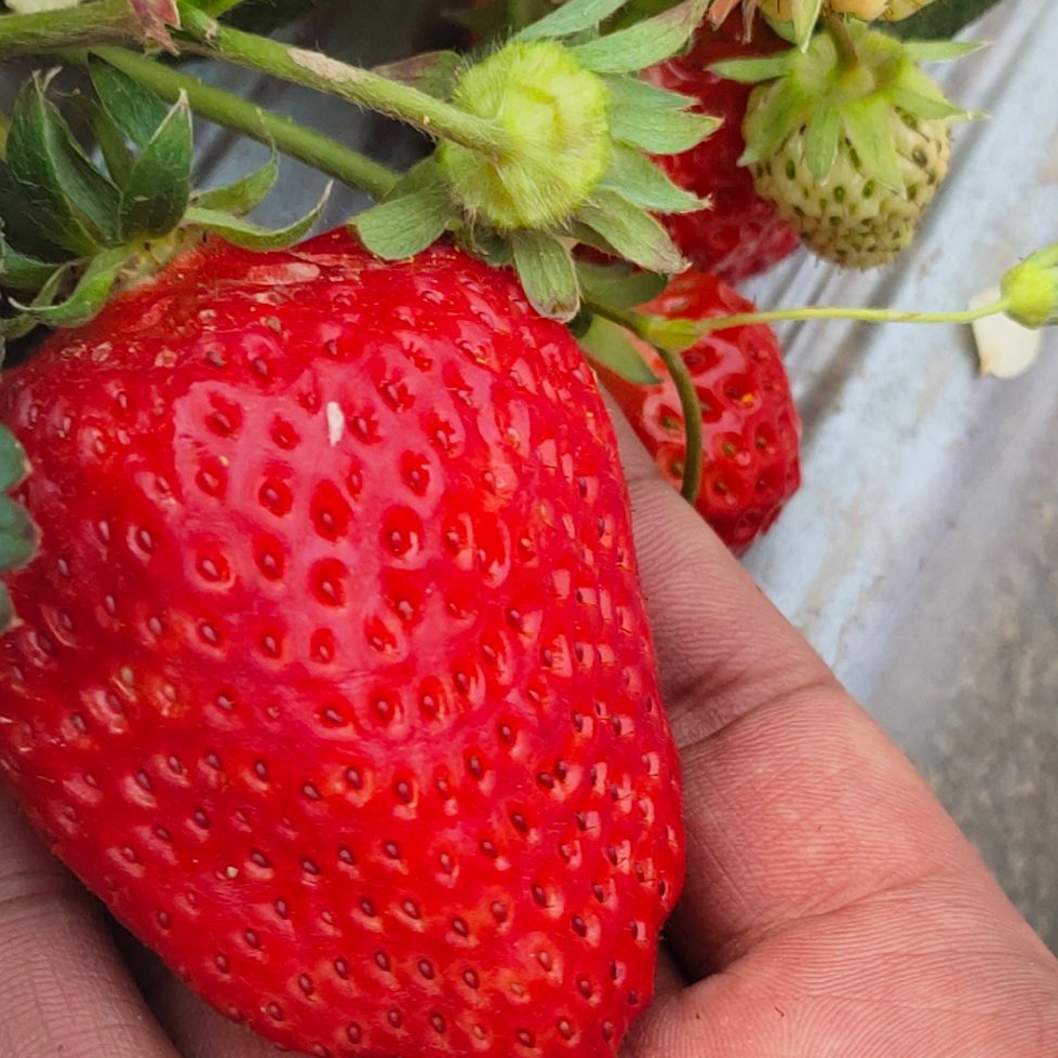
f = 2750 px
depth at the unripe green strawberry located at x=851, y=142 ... 9.6 in
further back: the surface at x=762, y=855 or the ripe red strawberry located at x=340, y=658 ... the surface at x=762, y=855
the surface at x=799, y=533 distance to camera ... 12.0 in
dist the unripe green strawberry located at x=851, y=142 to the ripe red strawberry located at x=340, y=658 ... 3.1 in
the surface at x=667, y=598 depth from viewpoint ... 9.9 in
